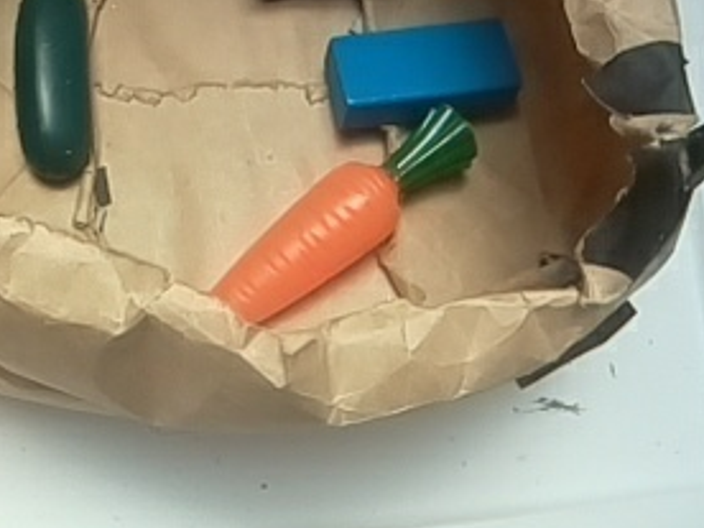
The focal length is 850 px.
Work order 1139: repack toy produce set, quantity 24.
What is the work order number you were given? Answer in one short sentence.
The work order number is 1139.
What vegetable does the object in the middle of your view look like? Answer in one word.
Carrot
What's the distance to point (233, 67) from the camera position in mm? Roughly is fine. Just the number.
330
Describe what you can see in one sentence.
A crumpled brown paper container with black patches on its rim sits on a white surface, holding an orange toy carrot, a blue block and a dark green rounded object.
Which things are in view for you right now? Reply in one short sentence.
I can see a toy carrot, a blue block, a dark green elongated object and a brown paper container.
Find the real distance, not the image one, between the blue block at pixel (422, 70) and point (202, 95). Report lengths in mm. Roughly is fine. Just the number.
80
